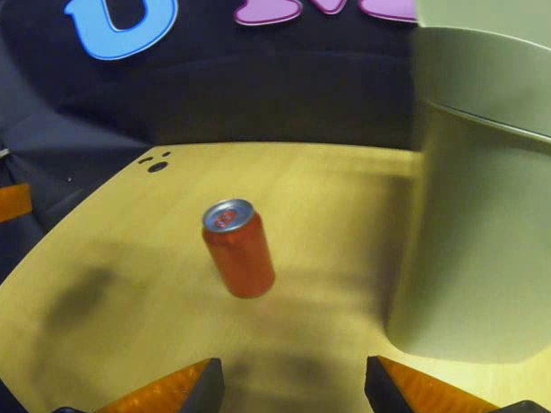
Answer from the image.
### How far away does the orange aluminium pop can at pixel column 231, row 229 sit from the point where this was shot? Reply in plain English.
Seen from the camera, the orange aluminium pop can at pixel column 231, row 229 lies at a depth of 260 millimetres.

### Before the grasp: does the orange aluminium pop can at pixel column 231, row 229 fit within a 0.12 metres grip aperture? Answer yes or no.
yes

